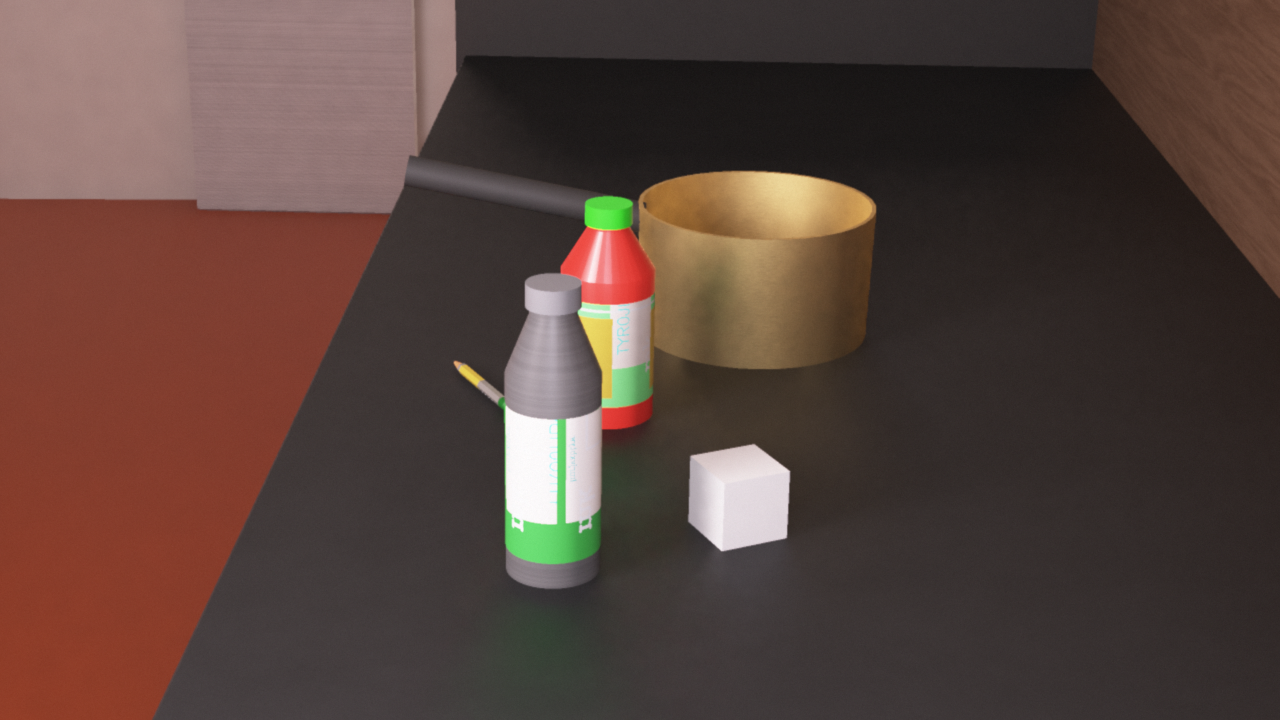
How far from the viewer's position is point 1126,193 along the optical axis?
1828 mm

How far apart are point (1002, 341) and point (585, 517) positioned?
486 mm

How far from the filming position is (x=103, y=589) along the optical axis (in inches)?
97.55

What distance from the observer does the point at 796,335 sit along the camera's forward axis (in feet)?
4.596

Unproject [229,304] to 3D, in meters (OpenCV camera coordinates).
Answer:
(-0.699, -0.094, 3.447)

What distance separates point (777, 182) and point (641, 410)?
291 millimetres

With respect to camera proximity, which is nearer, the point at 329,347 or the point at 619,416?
the point at 619,416

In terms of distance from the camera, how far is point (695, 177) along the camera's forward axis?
4.968ft

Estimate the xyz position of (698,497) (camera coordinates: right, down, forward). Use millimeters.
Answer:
(34, 79, 1160)

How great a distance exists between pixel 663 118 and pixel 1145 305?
657 millimetres

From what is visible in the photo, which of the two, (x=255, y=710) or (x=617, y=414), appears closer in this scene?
(x=255, y=710)

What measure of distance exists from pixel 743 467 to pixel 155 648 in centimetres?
137.5

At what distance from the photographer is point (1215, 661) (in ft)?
3.393

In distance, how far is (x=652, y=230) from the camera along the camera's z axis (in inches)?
55.70

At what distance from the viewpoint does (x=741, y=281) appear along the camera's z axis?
4.535ft

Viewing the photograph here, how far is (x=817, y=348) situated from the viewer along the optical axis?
1.412m

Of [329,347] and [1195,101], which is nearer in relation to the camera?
[329,347]
